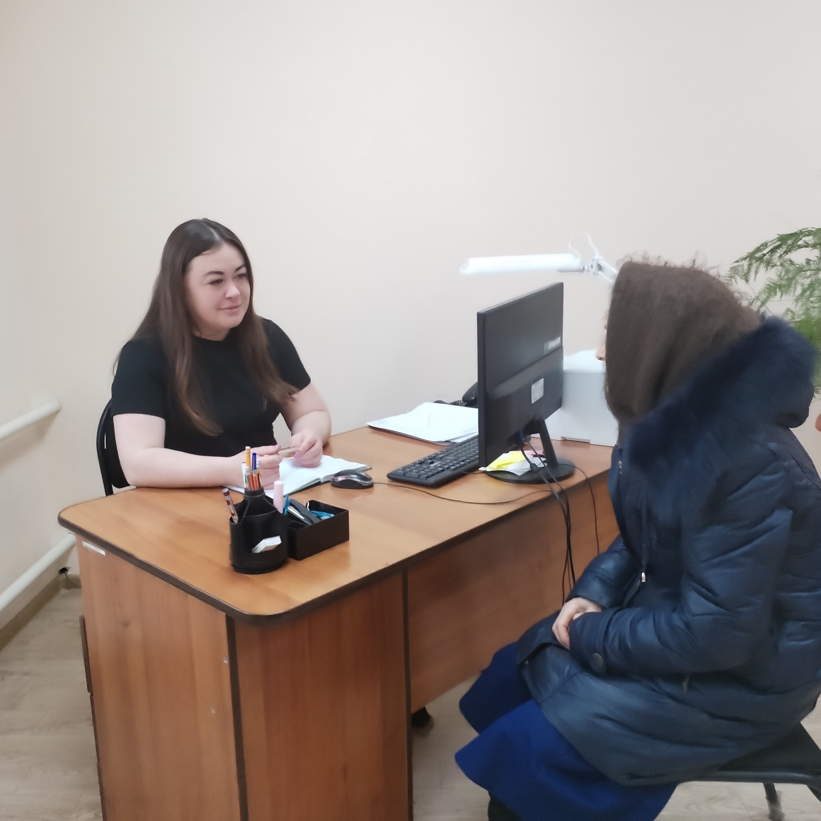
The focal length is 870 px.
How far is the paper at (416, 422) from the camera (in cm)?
234.9
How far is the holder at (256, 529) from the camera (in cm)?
146.3
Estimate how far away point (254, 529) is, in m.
1.41
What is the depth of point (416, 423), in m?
2.34
